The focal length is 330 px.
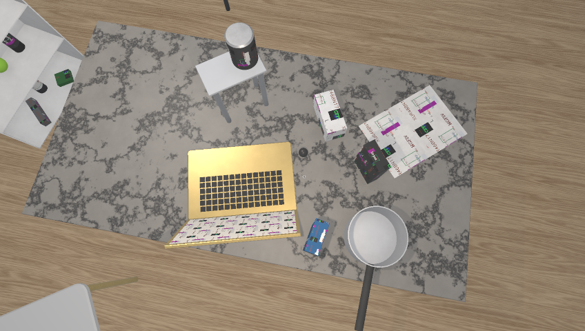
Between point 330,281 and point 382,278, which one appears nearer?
point 382,278

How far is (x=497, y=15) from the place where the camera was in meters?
2.112

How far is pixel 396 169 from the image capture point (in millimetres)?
1064

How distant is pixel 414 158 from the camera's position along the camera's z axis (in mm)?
1073

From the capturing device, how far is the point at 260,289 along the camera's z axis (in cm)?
170.6

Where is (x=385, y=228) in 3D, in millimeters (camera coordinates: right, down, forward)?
(288, 196, 1013)

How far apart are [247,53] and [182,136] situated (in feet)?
1.345

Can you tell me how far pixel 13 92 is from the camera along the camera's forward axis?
5.624 feet

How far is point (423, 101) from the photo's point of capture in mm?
1123

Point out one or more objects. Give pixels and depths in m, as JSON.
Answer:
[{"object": "pot", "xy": [374, 246], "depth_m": 1.000}, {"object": "laptop", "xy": [239, 196], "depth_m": 1.033}, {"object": "box", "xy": [316, 236], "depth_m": 0.836}]

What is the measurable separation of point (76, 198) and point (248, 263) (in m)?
0.926

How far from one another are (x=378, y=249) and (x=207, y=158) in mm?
612

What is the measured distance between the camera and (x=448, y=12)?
2121 millimetres

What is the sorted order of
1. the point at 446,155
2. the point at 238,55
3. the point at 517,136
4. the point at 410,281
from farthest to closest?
the point at 517,136
the point at 446,155
the point at 410,281
the point at 238,55

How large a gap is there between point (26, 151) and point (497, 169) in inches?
106.84

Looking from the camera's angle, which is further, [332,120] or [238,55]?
[332,120]

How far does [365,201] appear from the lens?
3.407ft

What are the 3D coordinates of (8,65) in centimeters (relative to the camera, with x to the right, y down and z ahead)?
(-152.3, -53.9, 175.4)
